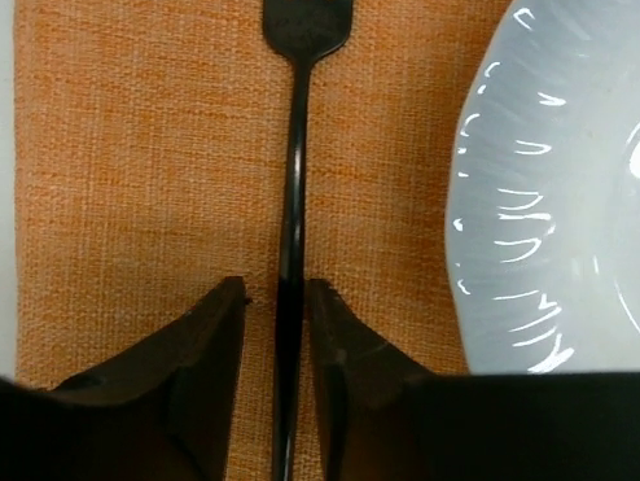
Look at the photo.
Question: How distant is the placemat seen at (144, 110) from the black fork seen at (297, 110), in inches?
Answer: Just about 1.8 inches.

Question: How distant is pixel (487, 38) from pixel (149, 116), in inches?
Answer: Just about 3.9 inches.

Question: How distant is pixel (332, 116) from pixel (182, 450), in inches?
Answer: Just about 4.1 inches.

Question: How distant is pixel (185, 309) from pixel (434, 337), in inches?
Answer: Just about 2.9 inches.

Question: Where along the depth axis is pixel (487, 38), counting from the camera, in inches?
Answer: Estimated at 5.7 inches.

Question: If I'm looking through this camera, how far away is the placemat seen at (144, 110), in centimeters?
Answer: Roughly 14.6 centimeters.

